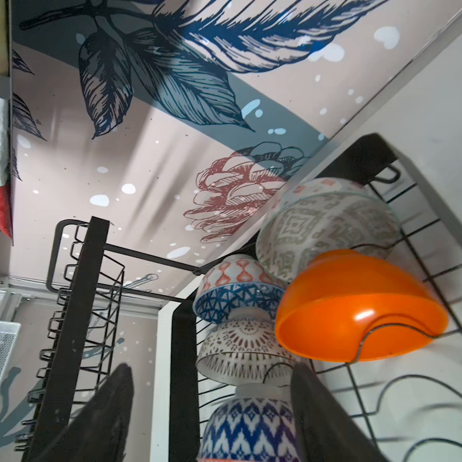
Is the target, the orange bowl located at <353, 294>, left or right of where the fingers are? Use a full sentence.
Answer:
From the hand's current position, the orange bowl located at <353, 294> is to the right.
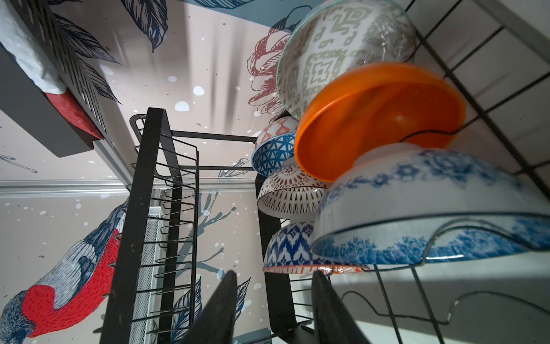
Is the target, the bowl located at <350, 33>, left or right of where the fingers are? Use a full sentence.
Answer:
From the hand's current position, the bowl located at <350, 33> is to the right.
